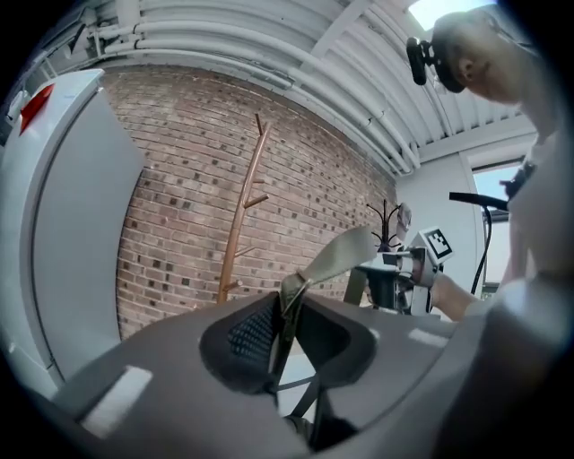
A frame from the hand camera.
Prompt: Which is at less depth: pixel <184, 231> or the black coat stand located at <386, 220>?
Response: pixel <184, 231>

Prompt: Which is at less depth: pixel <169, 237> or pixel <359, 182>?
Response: pixel <169, 237>

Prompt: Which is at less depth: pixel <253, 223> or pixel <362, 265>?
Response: pixel <362, 265>

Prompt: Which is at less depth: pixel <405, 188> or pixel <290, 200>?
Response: pixel <290, 200>

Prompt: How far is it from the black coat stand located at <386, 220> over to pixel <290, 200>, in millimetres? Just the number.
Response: 801

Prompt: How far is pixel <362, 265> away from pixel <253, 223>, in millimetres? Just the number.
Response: 670

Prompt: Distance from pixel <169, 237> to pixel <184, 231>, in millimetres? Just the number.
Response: 85

